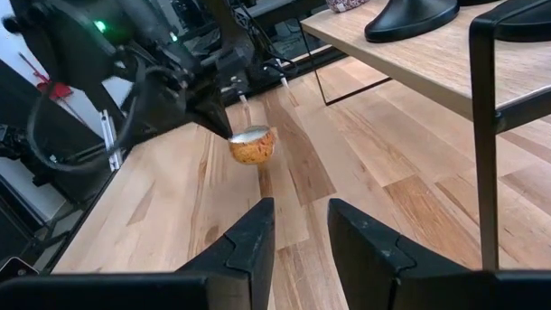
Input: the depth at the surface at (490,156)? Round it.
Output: 12 centimeters
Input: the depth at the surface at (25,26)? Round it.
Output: 23 centimeters
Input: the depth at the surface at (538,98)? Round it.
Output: 11 centimeters
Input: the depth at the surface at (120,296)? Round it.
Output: 3 centimeters
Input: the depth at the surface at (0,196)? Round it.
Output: 232 centimeters
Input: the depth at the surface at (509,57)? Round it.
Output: 14 centimeters
